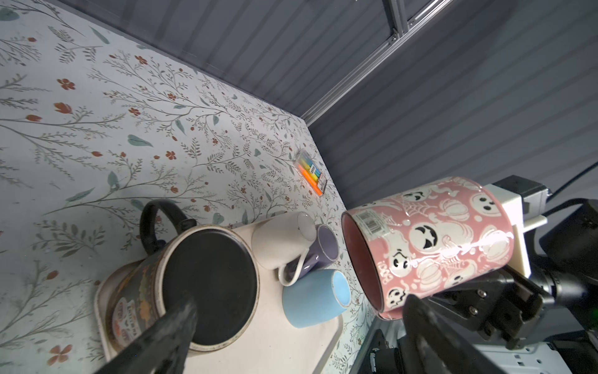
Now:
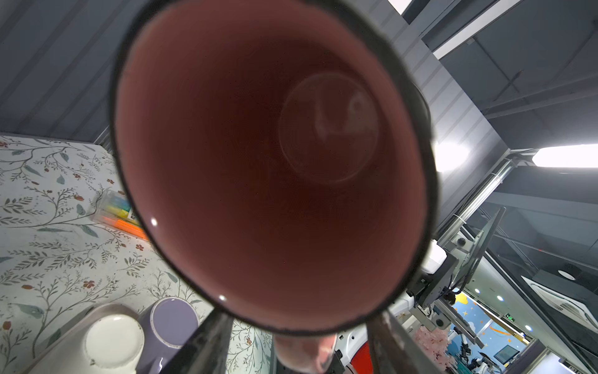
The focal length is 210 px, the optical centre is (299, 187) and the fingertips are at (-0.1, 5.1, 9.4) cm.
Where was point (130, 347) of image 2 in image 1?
[311, 235]
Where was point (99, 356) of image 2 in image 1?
[301, 228]
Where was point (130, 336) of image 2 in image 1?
[312, 230]
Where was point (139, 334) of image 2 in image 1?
[315, 232]
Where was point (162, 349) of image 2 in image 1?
[319, 251]
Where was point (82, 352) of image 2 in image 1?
[296, 221]
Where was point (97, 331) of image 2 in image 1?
[302, 216]
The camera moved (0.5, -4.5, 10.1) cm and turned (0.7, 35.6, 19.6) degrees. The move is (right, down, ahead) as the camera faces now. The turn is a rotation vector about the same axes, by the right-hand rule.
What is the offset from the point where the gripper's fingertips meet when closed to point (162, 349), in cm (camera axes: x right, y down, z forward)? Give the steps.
In image 1: (319, 251)
Lens distortion: small
With the camera's turn undone = (319, 251) rotated by (-0.7, -35.6, -19.6) degrees = (205, 274)
Disparity in y = 274 - 349 = -75 px
Pixels from centre = 274 - 187 = 87 px
Depth = (focal length * move down - pixels from centre * move ahead) / disparity = (210 * (-4.5) - 87 * 10.1) / (-75) = (-945 - 878.7) / (-75) = -1823.7 / (-75) = 24.3 cm
Right of the camera: about -15.9 cm
Down from the camera: about 17.6 cm
Offset = (right, down, depth) - fingertips = (-15.9, 17.6, 24.3) - (-0.1, 5.1, 9.4) = (-15.8, 12.5, 14.9) cm
If I closed now, would that point be between the fingertips? no
